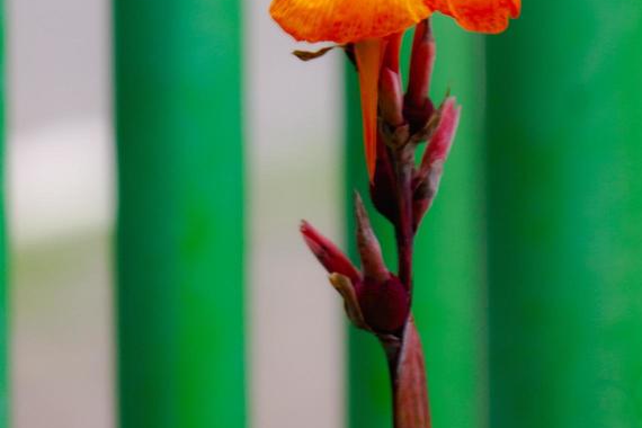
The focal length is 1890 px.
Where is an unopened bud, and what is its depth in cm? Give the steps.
Position in the image: (435, 159)
Edges: (415, 226), (454, 98)
Apparent span = sqrt((454 - 415)**2 + (226 - 98)**2) = 134 px
Real span ~ 3.0 cm
Distance = focal length * real span / apparent span = 1890 * 3.0 / 134 = 42.3 cm
